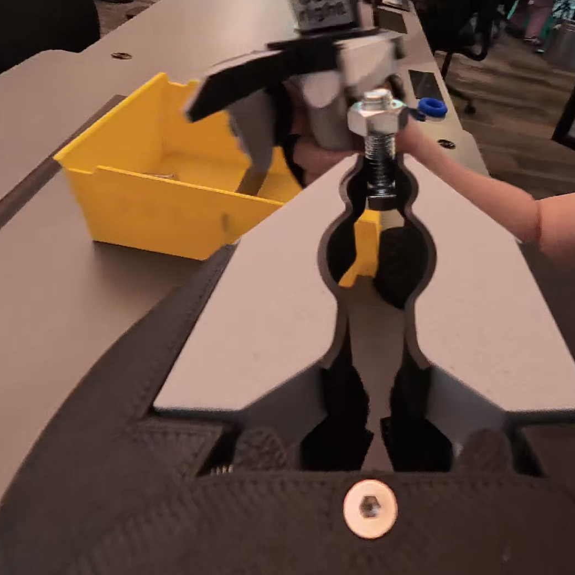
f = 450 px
The actual distance between the spot at (555,172) and the spot at (500,424) is close to 255.4 centimeters.
Measured in 3D, the distance from the spot at (506,114) to the spot at (1,95) is 275.4 centimeters.
In camera coordinates, the spot at (555,172) has a depth of 209.2 centimeters.
Between the spot at (1,95) and the spot at (165,373), the one closer to the camera is the spot at (165,373).
